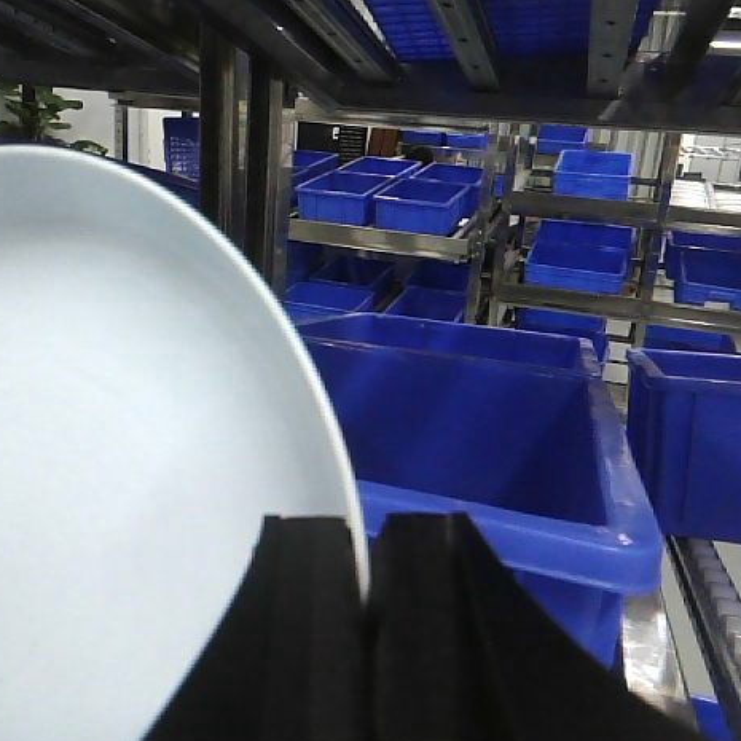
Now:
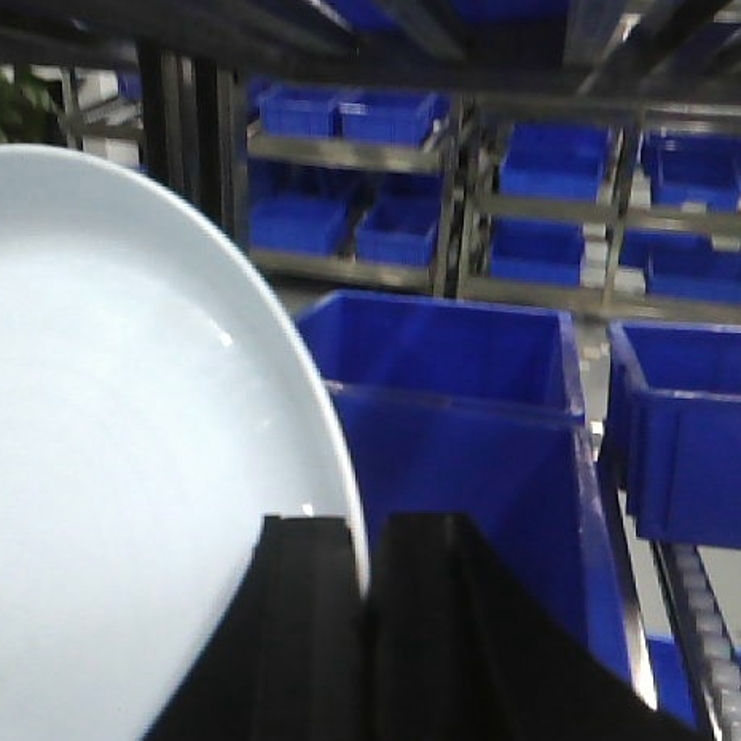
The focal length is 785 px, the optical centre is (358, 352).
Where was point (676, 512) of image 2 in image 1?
[693, 503]
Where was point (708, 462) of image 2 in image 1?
[724, 451]
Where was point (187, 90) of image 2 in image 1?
[241, 105]
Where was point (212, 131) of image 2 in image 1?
[261, 145]
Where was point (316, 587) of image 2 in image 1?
on the gripper
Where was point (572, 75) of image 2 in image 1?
[596, 102]
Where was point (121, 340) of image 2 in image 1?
moved
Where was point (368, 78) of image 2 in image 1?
[406, 103]
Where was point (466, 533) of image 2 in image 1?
on the gripper
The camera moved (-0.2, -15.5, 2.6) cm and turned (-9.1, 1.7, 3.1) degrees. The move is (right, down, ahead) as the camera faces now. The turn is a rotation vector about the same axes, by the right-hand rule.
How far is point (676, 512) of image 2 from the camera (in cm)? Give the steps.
Same point in image 1: (693, 503)
Lens distortion: small
With the camera's turn undone = (693, 503) rotated by (9.1, -1.7, -3.1) degrees = (665, 358)
Parallax in y = 358 - 512 = -154 px
Pixels from centre = 358 - 352 = 6 px
Depth = (focal length × move down - pixels from centre × move ahead) / parallax = (785 × (-15.5) - 6 × 2.6) / (-154) = (-12167.5 - 15.6) / (-154) = -12183.1 / (-154) = 79.1 cm
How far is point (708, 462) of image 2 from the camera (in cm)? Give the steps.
Same point in image 1: (724, 451)
Lens distortion: small
With the camera's turn undone = (724, 451) rotated by (9.1, -1.7, -3.1) degrees = (696, 306)
Parallax in y = 306 - 462 = -156 px
Pixels from centre = 306 - 352 = -46 px
Depth = (focal length × move down - pixels from centre × move ahead) / parallax = (785 × (-15.5) - (-46) × 2.6) / (-156) = (-12167.5 - (-119.6)) / (-156) = -12047.9 / (-156) = 77.2 cm
